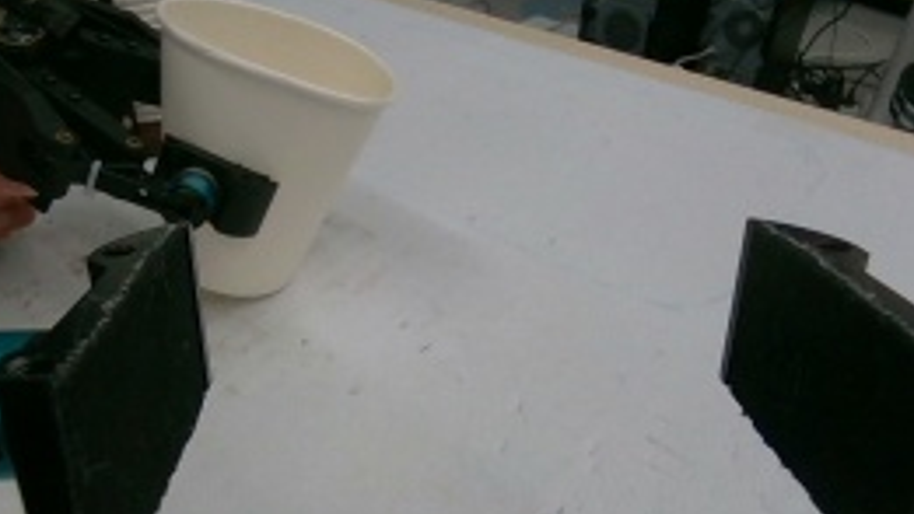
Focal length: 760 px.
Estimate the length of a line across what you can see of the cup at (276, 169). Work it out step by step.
Physical span ~ 10.7 cm
Endpoints: (276, 12), (276, 291)
Apparent span = 291 - 12 = 279 px
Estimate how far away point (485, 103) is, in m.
0.44
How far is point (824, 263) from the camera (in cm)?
9.2
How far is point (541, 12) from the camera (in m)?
2.59
